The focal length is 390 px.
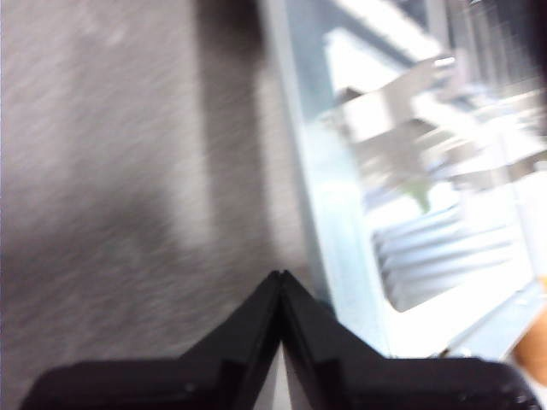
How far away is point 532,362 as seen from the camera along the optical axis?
15.48 inches

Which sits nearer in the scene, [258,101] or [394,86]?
[258,101]

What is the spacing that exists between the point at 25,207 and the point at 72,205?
0.012 m

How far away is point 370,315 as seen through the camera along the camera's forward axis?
0.408 feet

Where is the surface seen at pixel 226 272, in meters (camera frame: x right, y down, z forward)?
(-0.021, 0.026, 0.152)

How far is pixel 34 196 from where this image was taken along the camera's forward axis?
107 millimetres

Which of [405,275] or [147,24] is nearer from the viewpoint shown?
[147,24]

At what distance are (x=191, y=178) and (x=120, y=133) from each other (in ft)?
0.098

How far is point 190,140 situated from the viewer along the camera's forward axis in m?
0.149

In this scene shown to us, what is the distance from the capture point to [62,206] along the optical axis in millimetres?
112

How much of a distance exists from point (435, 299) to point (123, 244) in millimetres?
161

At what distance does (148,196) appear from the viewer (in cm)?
13.2

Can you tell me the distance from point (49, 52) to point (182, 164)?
5.3 centimetres

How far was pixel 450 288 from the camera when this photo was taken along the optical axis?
0.222 metres

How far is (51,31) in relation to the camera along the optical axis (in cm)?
11.7

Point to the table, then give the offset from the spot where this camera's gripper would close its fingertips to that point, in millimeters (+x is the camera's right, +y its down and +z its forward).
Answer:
(103, 214), offset (-55, -27, -3)

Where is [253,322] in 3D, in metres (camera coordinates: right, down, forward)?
(-0.006, 0.028, 0.094)

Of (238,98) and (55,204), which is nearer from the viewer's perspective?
(55,204)
